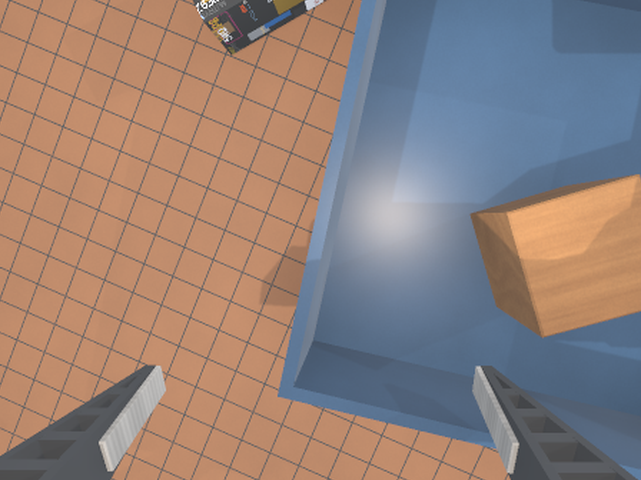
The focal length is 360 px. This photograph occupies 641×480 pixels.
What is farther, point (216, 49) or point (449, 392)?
point (216, 49)

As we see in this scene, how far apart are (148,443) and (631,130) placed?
0.869ft

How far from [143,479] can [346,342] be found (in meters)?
0.122

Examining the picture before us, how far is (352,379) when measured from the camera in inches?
5.35

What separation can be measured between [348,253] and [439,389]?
67mm

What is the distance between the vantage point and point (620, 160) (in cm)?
14.5

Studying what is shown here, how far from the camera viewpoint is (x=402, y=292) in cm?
16.1

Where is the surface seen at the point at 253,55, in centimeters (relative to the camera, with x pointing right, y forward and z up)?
(-2.9, 16.6, 8.5)

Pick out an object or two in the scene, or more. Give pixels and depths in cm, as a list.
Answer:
- tray (541, 122): 14.9 cm
- cube (574, 255): 11.0 cm

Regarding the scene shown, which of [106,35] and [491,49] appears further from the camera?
[106,35]

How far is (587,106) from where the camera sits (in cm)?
14.6

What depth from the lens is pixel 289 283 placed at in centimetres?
17.1

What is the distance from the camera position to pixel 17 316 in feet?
0.621

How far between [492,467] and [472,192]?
0.128 meters

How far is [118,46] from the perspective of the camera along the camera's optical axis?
174 millimetres

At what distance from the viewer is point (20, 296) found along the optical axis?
18.8 cm

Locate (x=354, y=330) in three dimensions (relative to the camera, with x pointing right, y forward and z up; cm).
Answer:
(1.6, 16.5, -4.2)
